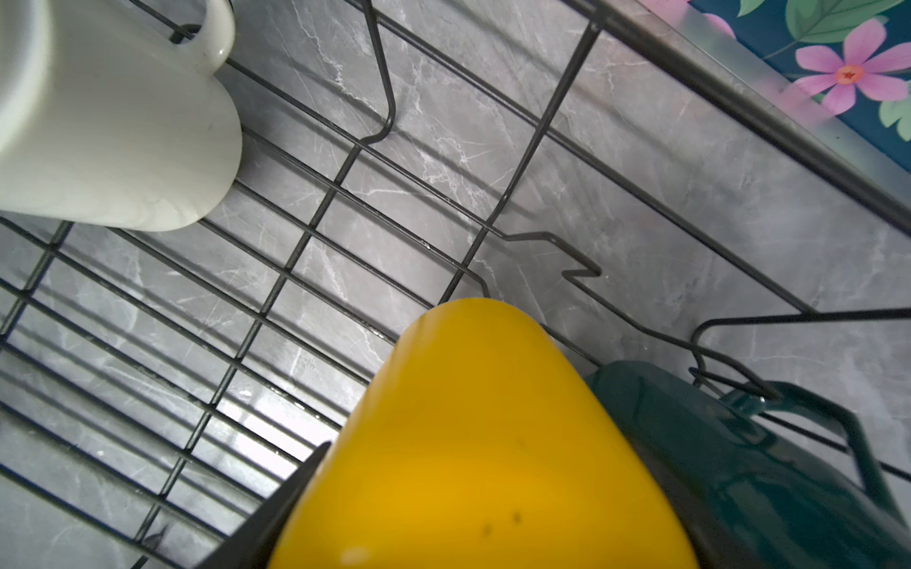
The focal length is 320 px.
tool tip to the white mug at pixel (121, 123): 6.2 inches
